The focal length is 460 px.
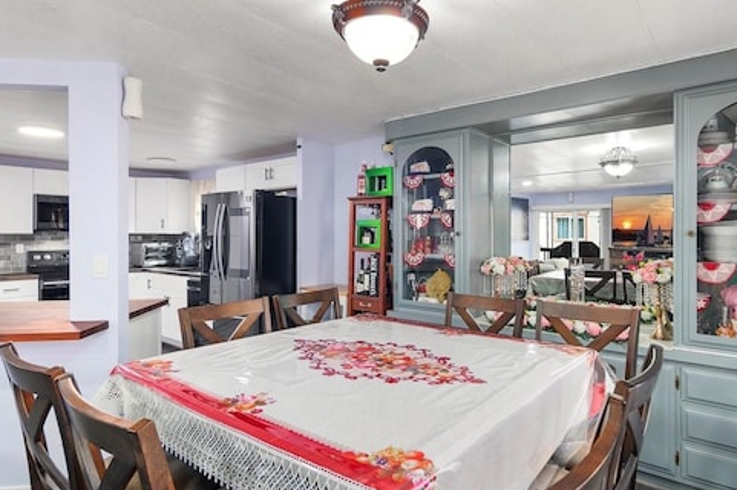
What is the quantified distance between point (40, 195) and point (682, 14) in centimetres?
614

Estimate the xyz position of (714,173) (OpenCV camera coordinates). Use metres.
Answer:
(1.78, -0.36, 2.27)

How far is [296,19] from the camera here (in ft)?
6.60

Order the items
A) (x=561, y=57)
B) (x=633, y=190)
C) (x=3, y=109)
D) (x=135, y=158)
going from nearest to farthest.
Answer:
(x=561, y=57) < (x=3, y=109) < (x=633, y=190) < (x=135, y=158)

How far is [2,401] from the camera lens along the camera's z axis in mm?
2351

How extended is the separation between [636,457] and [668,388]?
4.24 ft

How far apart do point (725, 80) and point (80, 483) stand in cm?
297

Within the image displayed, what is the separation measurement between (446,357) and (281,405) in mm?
711

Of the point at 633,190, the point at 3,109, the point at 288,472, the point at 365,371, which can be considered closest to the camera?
the point at 288,472

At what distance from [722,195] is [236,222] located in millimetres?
4124

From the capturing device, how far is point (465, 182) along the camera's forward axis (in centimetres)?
320

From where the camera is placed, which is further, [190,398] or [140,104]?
[140,104]

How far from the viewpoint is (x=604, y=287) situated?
123 inches

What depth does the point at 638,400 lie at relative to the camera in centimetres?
97

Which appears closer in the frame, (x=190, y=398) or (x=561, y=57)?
(x=190, y=398)

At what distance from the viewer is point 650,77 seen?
2.41 metres

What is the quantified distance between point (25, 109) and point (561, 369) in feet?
13.1

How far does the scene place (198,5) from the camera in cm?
193

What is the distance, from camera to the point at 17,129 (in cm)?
420

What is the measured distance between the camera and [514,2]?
5.99ft

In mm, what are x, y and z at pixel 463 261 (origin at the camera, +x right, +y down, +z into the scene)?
(675, 118, 3200)

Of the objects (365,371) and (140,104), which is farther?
(140,104)

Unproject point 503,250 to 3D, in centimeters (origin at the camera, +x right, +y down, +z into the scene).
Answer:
(105, 5, 352)
